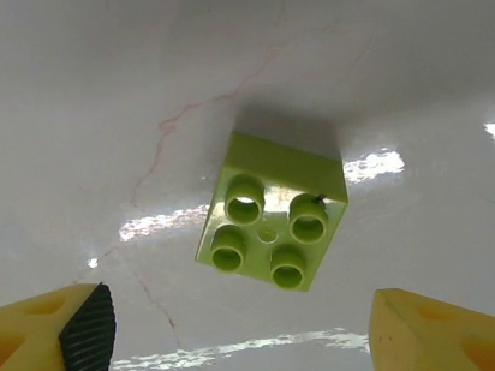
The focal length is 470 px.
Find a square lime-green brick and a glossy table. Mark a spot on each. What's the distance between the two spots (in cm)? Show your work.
Square lime-green brick: pixel (273, 211), depth: about 11.6 cm
Glossy table: pixel (33, 30), depth: about 12.3 cm
Offset in the image plane: about 7.8 cm
Depth offset = 12.3 - 11.6 = 0.7 cm
Straight-line distance = sqrt(offset in the image plane^2 + depth offset^2) = sqrt(7.8^2 + 0.7^2) = 7.8 cm
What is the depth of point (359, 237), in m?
0.139
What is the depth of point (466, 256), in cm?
13.8
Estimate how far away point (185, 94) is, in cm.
12.6
